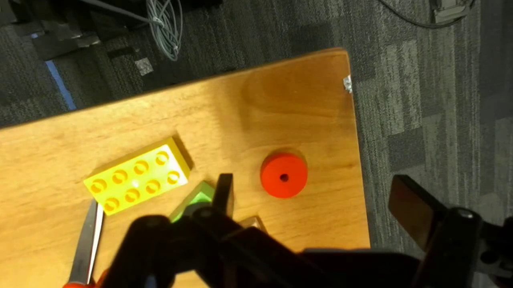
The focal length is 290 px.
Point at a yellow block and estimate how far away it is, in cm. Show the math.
Location: (136, 176)
Opposite edges: (92, 196), (184, 157)
Apparent size = √((184 - 92)² + (196 - 157)²) = 100 px
Physical size ≈ 6.7 cm
Distance from the camera = focal length × physical size / apparent size = 290 × 6.7 / 100 = 19.4 cm
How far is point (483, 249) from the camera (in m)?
0.111
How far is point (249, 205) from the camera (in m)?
0.240
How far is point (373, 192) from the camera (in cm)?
128.0
